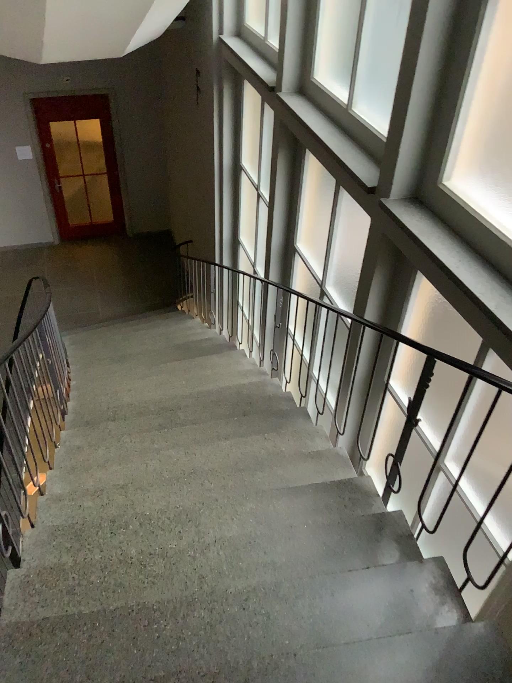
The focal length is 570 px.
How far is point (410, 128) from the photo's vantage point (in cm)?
259

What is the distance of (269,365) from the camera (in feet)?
15.1

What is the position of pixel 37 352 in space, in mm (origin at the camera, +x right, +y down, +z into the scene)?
(-1129, 93, 2943)

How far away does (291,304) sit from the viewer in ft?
13.9

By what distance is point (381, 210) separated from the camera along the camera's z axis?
9.24ft

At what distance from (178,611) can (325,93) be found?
123 inches

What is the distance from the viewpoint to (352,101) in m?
3.37

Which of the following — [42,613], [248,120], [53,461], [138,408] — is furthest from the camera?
[248,120]

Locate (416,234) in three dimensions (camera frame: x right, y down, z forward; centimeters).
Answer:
(72, -45, 255)

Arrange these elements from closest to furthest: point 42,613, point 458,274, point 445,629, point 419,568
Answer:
point 445,629 < point 42,613 < point 419,568 < point 458,274

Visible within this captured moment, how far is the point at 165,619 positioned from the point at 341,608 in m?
0.59

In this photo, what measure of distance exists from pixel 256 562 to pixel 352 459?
3.53 ft

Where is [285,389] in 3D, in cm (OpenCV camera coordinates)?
(23, 41, 425)

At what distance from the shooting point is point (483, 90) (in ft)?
7.58

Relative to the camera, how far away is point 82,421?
3910mm

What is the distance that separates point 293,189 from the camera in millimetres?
4379

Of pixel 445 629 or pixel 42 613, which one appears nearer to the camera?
pixel 445 629

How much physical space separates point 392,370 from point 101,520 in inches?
68.5

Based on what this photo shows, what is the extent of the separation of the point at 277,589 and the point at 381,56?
2.67 m

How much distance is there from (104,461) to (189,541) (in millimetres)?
1078

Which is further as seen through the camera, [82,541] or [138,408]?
[138,408]

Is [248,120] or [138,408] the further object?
[248,120]

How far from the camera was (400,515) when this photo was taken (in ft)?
8.11
